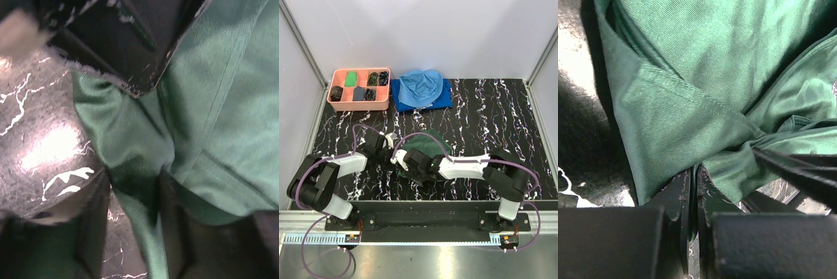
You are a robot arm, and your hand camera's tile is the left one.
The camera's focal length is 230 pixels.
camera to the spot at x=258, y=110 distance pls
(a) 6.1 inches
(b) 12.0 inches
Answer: a
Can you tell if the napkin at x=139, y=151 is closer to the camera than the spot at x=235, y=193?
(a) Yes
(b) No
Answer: a
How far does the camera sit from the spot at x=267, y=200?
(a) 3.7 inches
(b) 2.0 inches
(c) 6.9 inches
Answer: c
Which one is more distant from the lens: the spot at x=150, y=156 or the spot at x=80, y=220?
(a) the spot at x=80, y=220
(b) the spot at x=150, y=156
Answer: b
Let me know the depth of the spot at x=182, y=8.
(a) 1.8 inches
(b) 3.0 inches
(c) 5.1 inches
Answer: b
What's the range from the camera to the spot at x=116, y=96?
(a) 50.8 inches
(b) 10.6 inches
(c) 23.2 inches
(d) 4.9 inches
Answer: d
